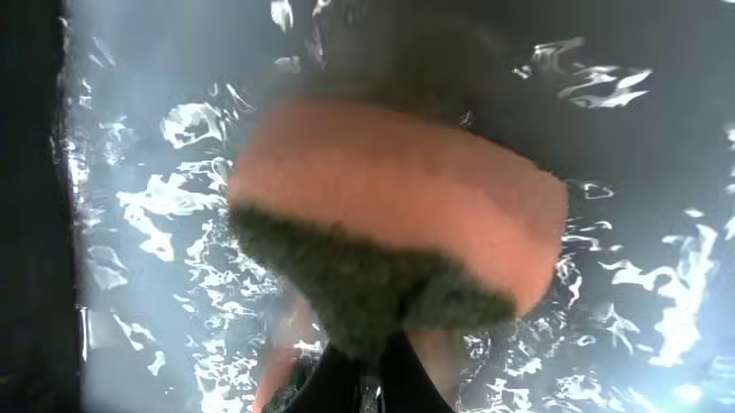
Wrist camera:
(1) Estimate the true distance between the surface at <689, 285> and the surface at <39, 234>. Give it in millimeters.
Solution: 152
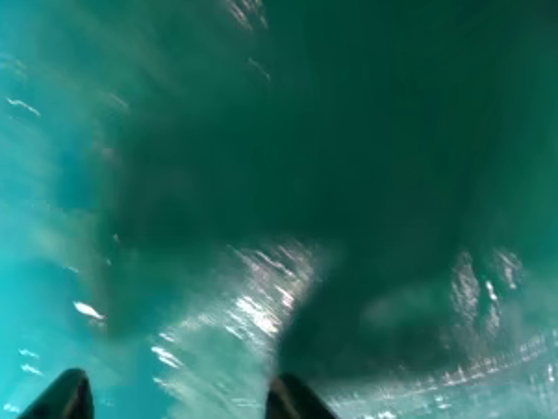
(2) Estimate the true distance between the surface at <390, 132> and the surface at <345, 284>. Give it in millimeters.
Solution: 24
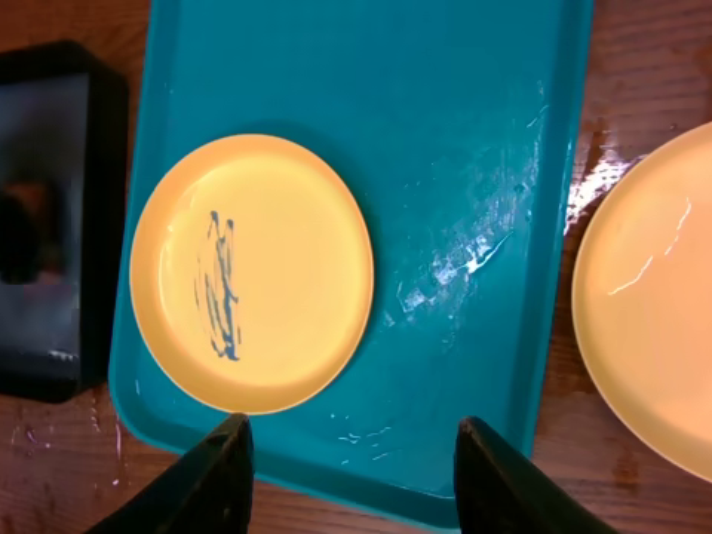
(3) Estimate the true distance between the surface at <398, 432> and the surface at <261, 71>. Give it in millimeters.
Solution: 261
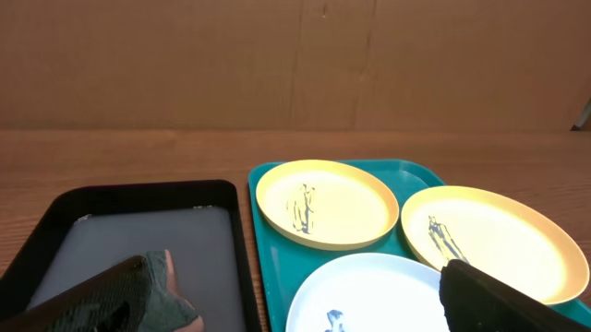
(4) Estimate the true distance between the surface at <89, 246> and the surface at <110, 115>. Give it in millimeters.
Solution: 337
